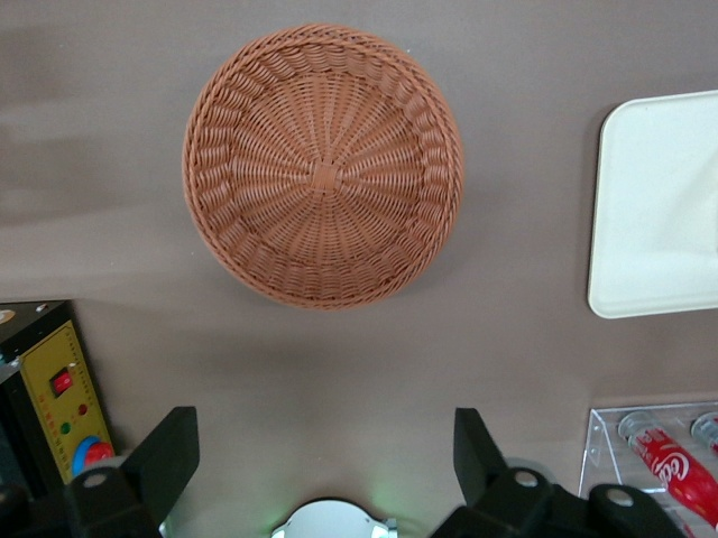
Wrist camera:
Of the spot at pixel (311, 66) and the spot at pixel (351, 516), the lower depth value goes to the spot at pixel (311, 66).
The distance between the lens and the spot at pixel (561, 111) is 48 cm.
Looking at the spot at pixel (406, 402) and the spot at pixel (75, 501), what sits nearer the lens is the spot at pixel (75, 501).
